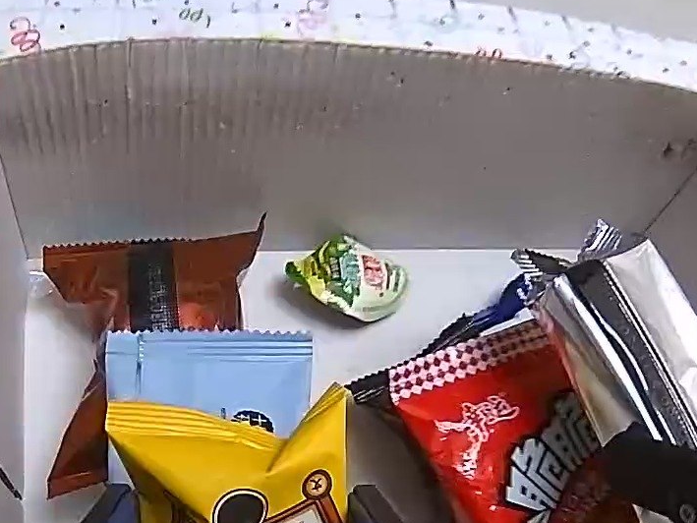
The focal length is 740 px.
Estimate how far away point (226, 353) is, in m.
0.21
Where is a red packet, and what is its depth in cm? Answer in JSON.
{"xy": [504, 446], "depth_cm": 21.5}
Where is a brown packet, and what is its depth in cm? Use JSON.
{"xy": [150, 284], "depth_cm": 23.0}
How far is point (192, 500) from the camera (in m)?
0.14
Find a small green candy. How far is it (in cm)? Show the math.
Location: (348, 284)
Opposite edges: (307, 254), (397, 305)
Span in the image = √((397 − 307)² + (305 − 254)²) = 103 px
True span ≈ 4.1 cm
Depth = focal length × true span / span in the image = 740 × 4.1 / 103 = 29.5 cm
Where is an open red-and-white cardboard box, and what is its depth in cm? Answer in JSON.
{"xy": [348, 113], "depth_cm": 23.5}
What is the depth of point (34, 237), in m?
0.27
